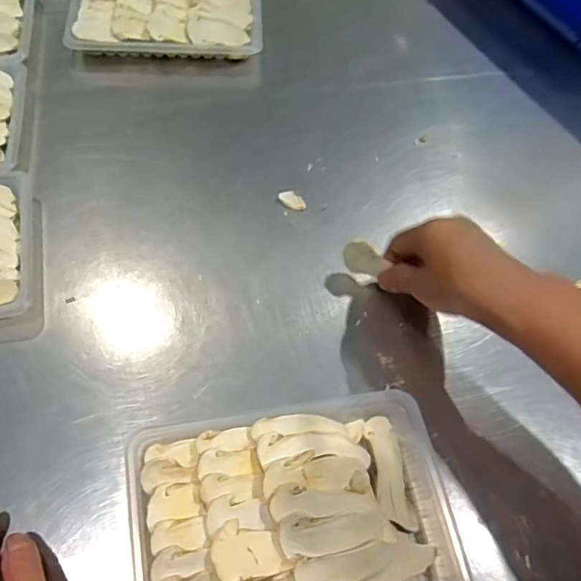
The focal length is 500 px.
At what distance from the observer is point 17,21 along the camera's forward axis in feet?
1.74

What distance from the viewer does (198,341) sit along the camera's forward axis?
0.39 meters

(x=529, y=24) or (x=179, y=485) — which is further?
(x=529, y=24)

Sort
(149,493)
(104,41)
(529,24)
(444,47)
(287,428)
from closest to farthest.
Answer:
(149,493) → (287,428) → (104,41) → (444,47) → (529,24)

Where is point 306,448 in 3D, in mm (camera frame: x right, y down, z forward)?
(10, 108, 327)

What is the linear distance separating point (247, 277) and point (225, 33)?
0.972 ft

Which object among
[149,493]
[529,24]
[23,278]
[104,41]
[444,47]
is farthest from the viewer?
[529,24]

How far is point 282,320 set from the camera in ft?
1.35

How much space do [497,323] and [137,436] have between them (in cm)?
25.0

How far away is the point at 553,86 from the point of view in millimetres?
656

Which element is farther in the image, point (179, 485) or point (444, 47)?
point (444, 47)

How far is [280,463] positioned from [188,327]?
0.14 meters

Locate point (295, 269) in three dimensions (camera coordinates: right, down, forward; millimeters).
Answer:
(2, -16, 440)

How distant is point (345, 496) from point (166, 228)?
273mm

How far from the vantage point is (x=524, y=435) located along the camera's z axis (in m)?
0.39

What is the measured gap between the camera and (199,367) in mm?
380

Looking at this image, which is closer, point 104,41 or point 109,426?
point 109,426

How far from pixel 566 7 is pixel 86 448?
69.7 cm

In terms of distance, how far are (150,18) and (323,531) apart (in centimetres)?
53.6

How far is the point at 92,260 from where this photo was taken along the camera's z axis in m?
0.41

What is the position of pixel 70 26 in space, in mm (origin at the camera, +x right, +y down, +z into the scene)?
(-237, -278, 535)

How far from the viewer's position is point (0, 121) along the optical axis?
45.8 cm

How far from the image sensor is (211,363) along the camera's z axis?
383mm
